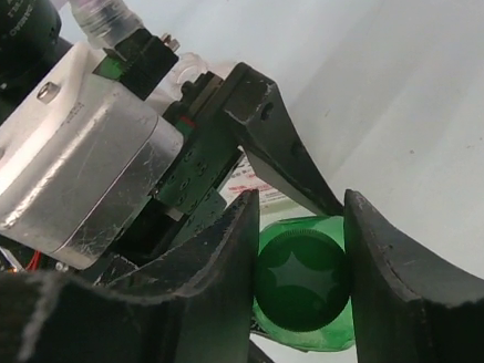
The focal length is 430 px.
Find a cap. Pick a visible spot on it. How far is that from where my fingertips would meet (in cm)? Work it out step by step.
Where the fingertips would meet: at (301, 200), depth ≈ 14.9 cm
Cap: at (302, 281), depth ≈ 12.1 cm
Forward = object depth - fingertip depth = 12.1 - 14.9 = -2.8 cm
Right of the fingertips ≈ 0.1 cm
Down from the fingertips ≈ 2.0 cm
Straight-line distance = sqrt(forward^2 + right^2 + down^2) = sqrt((-2.8)^2 + 0.1^2 + 2.0^2) = 3.4 cm
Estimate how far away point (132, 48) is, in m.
0.107
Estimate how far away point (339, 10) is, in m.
0.550
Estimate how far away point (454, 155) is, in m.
0.442
